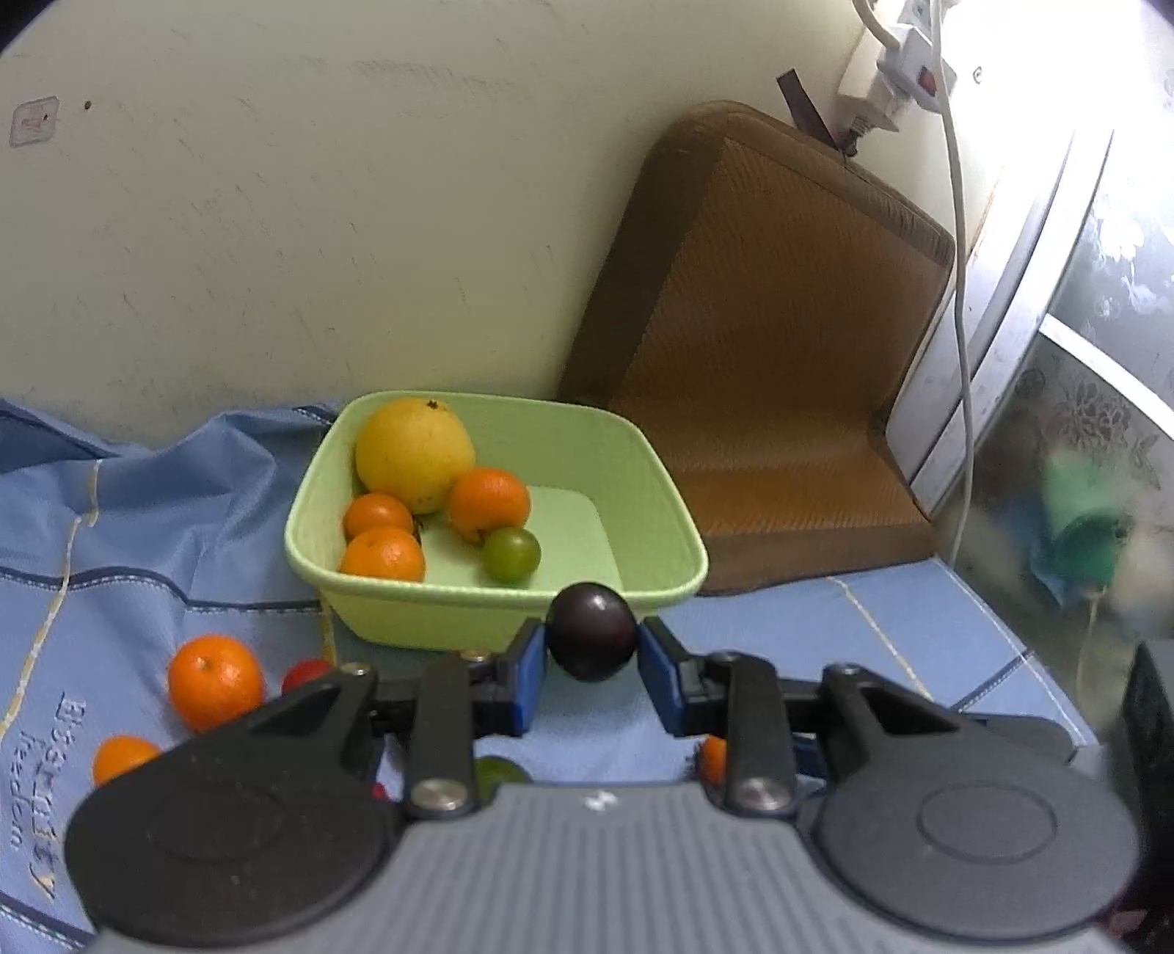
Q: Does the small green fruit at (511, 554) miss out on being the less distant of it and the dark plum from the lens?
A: yes
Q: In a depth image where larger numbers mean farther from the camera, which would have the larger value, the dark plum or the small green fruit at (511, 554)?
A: the small green fruit
